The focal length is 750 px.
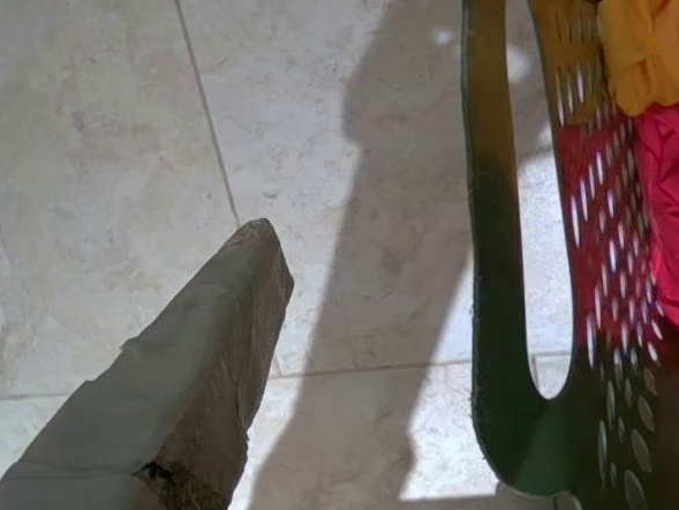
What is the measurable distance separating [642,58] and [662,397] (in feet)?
0.54

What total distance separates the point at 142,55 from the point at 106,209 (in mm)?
122

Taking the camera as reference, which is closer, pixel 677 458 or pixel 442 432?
pixel 677 458

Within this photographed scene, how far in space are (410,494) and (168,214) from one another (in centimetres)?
29.4

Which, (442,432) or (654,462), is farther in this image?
(442,432)

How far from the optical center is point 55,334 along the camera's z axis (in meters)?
0.67

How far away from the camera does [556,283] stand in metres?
0.52

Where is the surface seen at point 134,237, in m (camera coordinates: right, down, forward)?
(-0.156, -0.012, 0.625)

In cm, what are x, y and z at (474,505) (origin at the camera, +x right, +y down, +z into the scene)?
(10.8, 20.5, 58.9)

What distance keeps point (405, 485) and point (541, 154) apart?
0.29 metres

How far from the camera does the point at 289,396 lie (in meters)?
0.63

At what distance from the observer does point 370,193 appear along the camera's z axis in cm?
55.4

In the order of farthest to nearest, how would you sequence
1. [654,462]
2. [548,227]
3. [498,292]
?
[548,227], [654,462], [498,292]

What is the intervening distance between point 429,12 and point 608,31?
20.0 centimetres

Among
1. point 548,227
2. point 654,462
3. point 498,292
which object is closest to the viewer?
point 498,292

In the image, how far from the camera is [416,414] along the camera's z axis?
1.930 feet

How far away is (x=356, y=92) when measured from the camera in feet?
1.76

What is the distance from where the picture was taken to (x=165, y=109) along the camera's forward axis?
0.59 meters

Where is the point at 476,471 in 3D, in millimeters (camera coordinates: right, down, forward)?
(108, 174, 580)

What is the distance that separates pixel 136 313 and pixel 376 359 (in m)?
0.20

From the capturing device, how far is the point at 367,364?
0.59 meters

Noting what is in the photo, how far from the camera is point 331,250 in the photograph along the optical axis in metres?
0.58

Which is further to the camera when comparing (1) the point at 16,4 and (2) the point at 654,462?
(1) the point at 16,4
